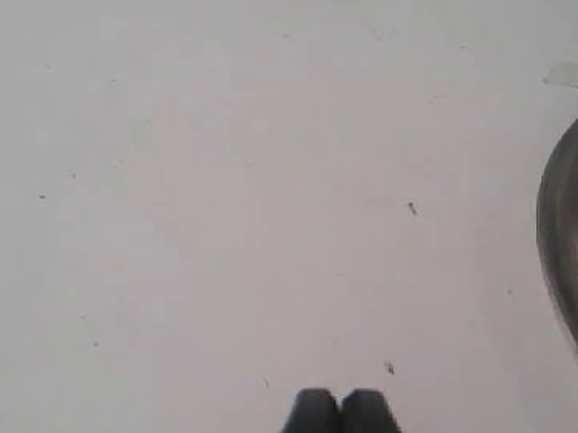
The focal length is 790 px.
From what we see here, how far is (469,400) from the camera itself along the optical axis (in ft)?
0.81

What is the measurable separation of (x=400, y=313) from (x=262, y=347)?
0.05m

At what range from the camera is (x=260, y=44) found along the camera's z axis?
1.240ft

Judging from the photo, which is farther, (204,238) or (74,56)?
(74,56)

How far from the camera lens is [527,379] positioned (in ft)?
0.83

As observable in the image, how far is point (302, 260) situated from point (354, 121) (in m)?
0.08

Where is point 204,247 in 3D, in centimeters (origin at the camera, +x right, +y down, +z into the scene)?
(-3.0, 1.1, 28.8)

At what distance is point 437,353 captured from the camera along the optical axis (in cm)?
25.8

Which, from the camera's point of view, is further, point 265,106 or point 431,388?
point 265,106

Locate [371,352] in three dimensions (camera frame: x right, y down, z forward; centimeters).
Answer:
(2.7, 4.5, 25.8)

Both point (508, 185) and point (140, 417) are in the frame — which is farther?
point (508, 185)

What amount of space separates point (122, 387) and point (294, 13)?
0.22 m

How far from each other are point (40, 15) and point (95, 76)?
0.186 feet

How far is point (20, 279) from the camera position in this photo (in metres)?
0.28

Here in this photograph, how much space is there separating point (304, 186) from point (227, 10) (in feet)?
0.43

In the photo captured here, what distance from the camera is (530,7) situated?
1.332 ft

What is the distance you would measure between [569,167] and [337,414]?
0.25 meters

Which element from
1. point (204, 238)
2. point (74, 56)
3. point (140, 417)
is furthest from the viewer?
point (74, 56)

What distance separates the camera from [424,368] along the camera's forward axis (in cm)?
25.4

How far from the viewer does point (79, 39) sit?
0.38 metres

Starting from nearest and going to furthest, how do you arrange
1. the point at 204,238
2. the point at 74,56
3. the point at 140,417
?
the point at 140,417
the point at 204,238
the point at 74,56

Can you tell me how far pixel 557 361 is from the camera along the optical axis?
25.8cm

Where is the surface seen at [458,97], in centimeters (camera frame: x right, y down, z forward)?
(7.6, -5.4, 35.3)
